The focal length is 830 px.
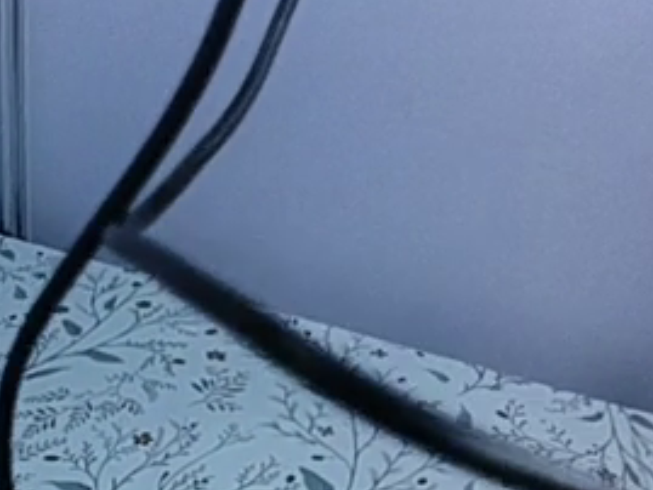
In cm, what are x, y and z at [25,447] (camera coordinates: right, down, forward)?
(-19.4, 13.2, 50.0)

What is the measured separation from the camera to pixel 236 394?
59.7 cm

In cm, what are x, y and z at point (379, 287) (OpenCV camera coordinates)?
(4.9, 3.9, 75.9)

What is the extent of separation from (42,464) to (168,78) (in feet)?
1.339

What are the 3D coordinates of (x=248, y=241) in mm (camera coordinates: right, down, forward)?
(-74, -3, 789)

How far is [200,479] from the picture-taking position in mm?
501

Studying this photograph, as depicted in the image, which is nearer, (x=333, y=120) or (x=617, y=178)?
(x=617, y=178)

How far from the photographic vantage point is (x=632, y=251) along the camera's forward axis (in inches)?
26.43

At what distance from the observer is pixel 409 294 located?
752mm

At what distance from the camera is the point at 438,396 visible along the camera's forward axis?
63.2 centimetres

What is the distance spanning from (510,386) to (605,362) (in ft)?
0.365

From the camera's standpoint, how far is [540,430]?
604 mm

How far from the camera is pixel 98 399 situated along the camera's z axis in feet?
1.861

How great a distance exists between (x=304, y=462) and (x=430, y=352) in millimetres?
261

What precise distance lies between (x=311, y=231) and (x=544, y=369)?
248 mm

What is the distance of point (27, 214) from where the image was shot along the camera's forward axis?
34.55 inches

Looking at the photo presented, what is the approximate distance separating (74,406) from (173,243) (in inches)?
11.38

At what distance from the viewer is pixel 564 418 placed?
2.040 ft

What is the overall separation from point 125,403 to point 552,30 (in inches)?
17.23

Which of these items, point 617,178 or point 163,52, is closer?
point 617,178
